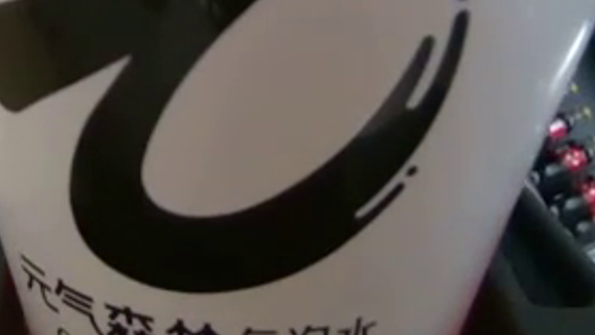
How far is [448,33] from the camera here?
5.5cm

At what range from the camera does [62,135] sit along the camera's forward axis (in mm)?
57

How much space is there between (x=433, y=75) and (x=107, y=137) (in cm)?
2.7

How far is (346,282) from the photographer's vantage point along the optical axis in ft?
0.224

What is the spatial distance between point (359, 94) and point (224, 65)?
0.036 feet

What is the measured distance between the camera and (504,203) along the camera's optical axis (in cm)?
7.5

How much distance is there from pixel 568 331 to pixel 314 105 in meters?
0.045

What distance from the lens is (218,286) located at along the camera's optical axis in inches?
2.59

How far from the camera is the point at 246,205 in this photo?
6.1 centimetres

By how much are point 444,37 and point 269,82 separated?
14 millimetres

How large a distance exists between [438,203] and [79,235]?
0.033 metres

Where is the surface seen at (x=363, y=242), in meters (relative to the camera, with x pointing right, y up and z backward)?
(0.006, -0.007, -0.066)

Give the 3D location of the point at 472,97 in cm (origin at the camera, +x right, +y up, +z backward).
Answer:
(1.4, 0.6, -6.0)

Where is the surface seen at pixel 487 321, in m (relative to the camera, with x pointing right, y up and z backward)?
(0.022, -0.018, -0.088)

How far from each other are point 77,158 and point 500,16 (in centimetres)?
3.6

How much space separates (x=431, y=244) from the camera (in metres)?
0.070

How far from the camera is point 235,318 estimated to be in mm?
68

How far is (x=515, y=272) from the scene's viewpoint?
0.096 metres
